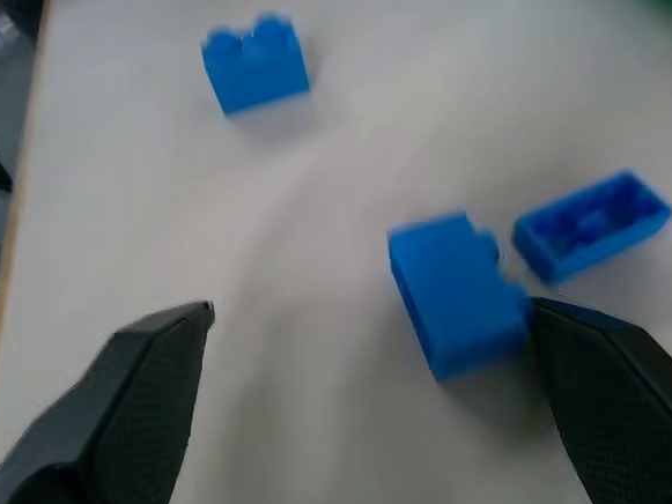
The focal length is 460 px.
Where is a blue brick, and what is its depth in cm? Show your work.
Pixel: (256, 66)
Endpoints: (208, 75), (299, 48)
Apparent size = √((299 − 208)² + (75 − 48)²) = 95 px
Actual size ≈ 3.2 cm
Distance from the camera = focal length × actual size ÷ apparent size = 460 × 3.2 ÷ 95 = 15.5 cm
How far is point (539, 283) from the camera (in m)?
0.112
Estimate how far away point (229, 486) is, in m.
0.096
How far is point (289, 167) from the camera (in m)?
0.153
